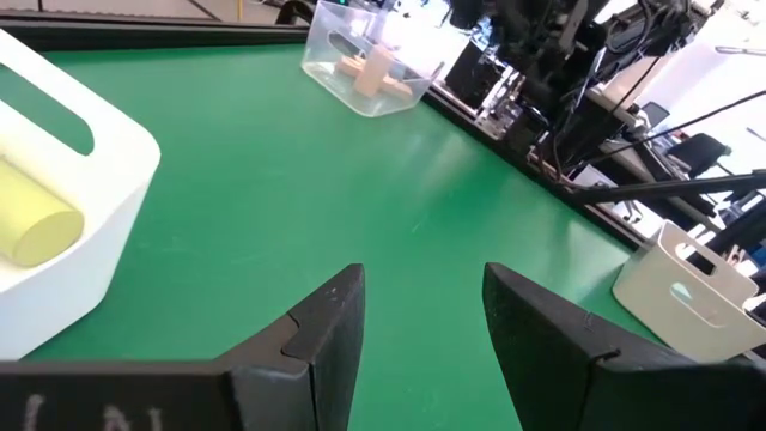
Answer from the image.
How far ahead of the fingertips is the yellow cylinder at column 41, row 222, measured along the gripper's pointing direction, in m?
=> 0.059 meters or so.
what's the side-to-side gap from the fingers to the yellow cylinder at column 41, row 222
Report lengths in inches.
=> 6.3 inches left.
